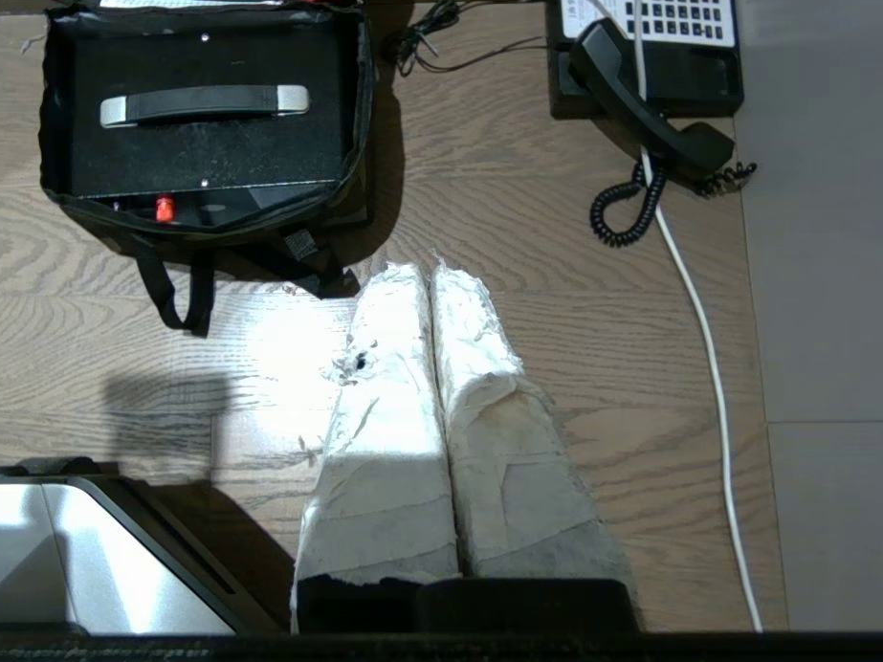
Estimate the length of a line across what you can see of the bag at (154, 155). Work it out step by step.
True size: about 30.4 cm
Endpoints: (41, 155), (365, 155)
Apparent size = 365 - 41 = 324 px
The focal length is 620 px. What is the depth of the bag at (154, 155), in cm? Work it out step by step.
Distance = focal length * true size / apparent size = 620 * 30.4 / 324 = 58.2 cm
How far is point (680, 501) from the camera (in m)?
0.663
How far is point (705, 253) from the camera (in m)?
0.699
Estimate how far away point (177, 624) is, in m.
0.417
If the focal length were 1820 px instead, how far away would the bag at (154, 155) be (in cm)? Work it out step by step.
Distance = focal length * true size / apparent size = 1820 * 30.4 / 324 = 170.8 cm
